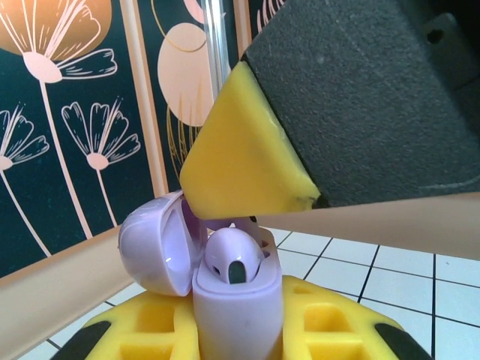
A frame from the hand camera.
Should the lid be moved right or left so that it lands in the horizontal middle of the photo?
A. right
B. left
A
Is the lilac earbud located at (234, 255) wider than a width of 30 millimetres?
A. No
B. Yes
A
